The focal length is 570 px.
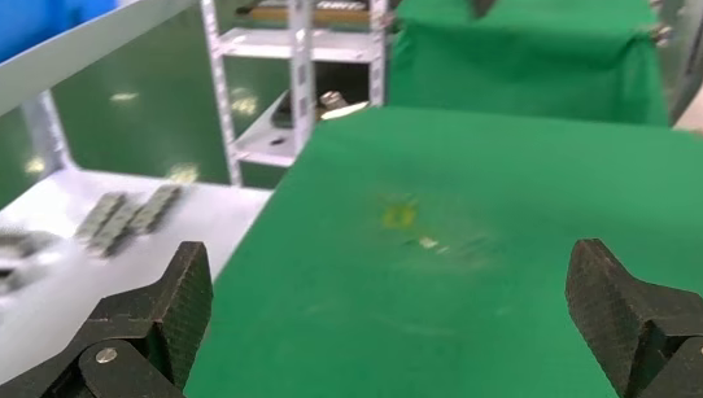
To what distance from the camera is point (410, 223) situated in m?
0.61

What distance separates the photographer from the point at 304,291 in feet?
1.72

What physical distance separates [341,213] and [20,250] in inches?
16.49

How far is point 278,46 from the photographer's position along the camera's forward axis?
1394 mm

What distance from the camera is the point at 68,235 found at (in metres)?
0.74

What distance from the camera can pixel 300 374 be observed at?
0.45 metres

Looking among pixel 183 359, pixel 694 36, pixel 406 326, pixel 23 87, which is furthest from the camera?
pixel 694 36

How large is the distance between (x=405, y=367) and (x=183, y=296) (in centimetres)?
34.9

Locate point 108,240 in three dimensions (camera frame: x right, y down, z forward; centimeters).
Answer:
(-30.5, 5.2, 70.2)

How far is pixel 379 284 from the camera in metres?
0.53

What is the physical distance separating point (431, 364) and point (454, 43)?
0.91 m

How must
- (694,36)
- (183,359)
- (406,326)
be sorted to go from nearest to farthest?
(183,359) → (406,326) → (694,36)

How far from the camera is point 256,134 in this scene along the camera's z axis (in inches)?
65.31

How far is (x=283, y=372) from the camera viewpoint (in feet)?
1.47

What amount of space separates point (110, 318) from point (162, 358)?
0.046ft

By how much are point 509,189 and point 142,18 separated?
17.19 inches

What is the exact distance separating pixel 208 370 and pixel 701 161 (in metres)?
0.64

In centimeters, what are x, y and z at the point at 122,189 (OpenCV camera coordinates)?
(-33.9, -1.3, 83.2)

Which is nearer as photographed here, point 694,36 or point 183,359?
point 183,359

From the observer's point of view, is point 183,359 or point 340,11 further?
point 340,11

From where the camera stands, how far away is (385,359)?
1.504ft

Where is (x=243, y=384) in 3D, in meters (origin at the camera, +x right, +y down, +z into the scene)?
(-0.086, 0.147, 0.440)
